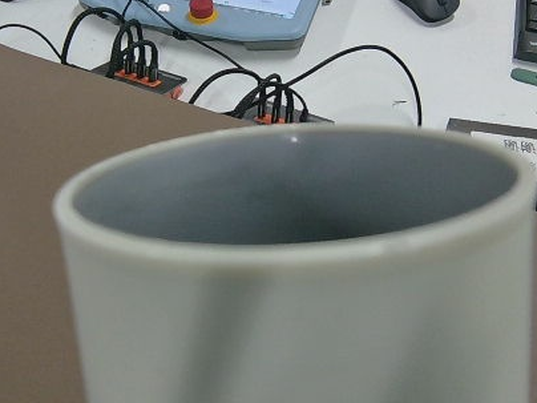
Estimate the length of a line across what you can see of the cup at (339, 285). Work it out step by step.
Actual span ≈ 7.7 cm
Opposite edges: (69, 285), (531, 285)
Span in pixels = 531 - 69 = 462 px
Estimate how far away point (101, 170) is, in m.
0.126
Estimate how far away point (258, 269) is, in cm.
8.4
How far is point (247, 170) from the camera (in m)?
0.149
